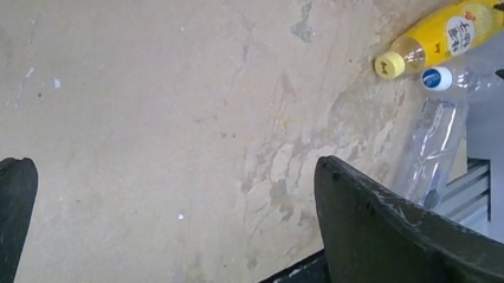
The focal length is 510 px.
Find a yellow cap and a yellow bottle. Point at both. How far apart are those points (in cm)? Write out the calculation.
Yellow cap: pixel (388, 64), depth ≈ 58.8 cm
Yellow bottle: pixel (465, 23), depth ≈ 62.0 cm
Gap across the image ≈ 11.9 cm
Depth gap = 62.0 - 58.8 = 3.2 cm
Distance = √(gap across the image² + depth gap²) = √(11.9² + 3.2²) = 12.3 cm
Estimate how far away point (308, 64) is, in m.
0.541
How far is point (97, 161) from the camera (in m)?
0.399
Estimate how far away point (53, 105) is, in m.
0.375
